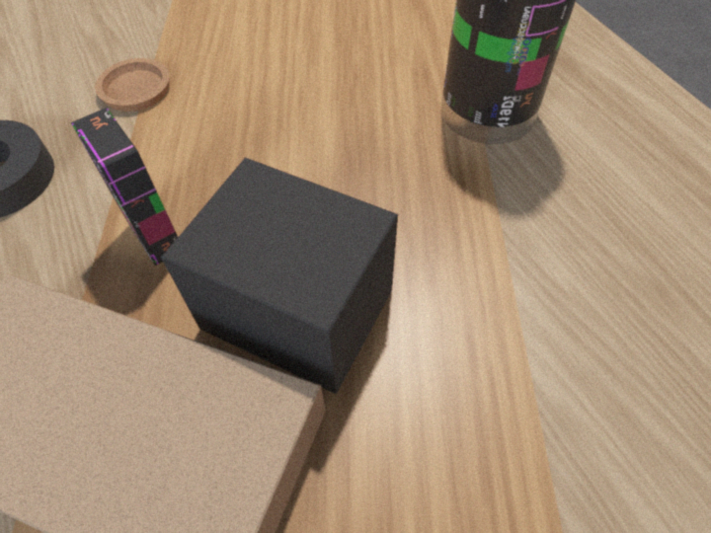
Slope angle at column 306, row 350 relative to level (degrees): 90
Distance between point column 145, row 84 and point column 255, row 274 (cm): 24.5
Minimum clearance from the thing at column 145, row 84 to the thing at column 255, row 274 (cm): 14.6
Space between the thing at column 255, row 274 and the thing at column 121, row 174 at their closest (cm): 3.8
